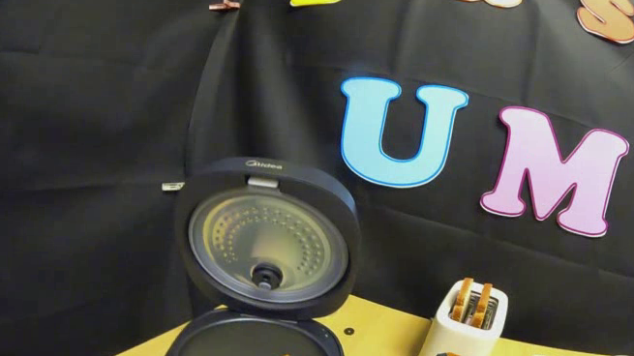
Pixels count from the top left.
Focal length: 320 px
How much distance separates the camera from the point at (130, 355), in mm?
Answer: Looking through the camera, the point at (130, 355) is about 416 millimeters away.
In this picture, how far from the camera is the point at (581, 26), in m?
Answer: The distance between the lens and the point at (581, 26) is 0.494 meters.
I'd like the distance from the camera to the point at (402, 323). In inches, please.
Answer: From where the picture was taken, the point at (402, 323) is about 25.3 inches away.
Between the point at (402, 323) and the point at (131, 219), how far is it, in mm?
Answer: As the crow flies, the point at (131, 219) to the point at (402, 323) is 842 millimeters.
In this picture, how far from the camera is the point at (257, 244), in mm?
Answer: The point at (257, 244) lies at roughly 375 millimeters from the camera.
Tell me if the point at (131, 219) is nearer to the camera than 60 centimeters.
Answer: No.
